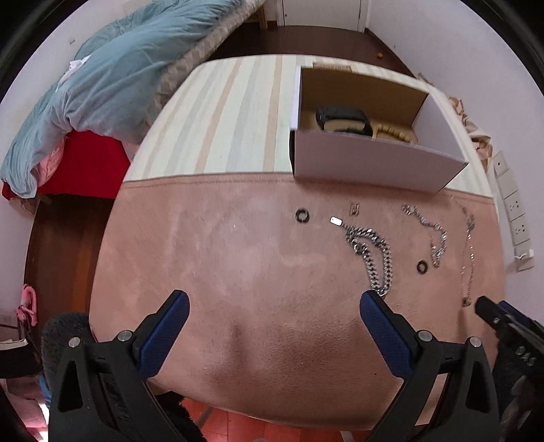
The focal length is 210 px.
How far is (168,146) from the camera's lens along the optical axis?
0.25 metres

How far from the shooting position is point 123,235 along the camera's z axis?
0.21 meters

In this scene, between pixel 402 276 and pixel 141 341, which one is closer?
pixel 141 341

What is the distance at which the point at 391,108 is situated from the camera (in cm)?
21.3

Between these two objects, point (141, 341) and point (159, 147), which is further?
point (159, 147)

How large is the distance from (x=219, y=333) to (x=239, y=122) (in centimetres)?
25.0

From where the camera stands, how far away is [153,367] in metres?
0.06

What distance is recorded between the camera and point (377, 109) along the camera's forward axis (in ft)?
0.73

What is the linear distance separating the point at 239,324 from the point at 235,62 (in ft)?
1.50

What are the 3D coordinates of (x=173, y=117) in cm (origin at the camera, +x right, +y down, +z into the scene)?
(-16.0, -18.1, 27.1)

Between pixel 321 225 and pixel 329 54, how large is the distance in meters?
1.55

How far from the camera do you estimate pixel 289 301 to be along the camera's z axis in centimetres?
17.5

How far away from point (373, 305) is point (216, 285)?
139mm

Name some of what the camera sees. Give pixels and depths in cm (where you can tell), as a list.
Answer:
- pink mat (238, 258): 19.1 cm
- wooden bead bracelet (394, 133)
- small clasp (355, 209): 19.7 cm
- thinner silver chain (425, 224)
- white cardboard box (374, 163): 17.1 cm
- blue duvet (112, 78)

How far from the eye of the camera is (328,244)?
0.19m

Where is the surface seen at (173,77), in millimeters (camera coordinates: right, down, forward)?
(-247, -379, 369)

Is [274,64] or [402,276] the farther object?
[274,64]

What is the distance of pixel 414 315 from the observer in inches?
6.20
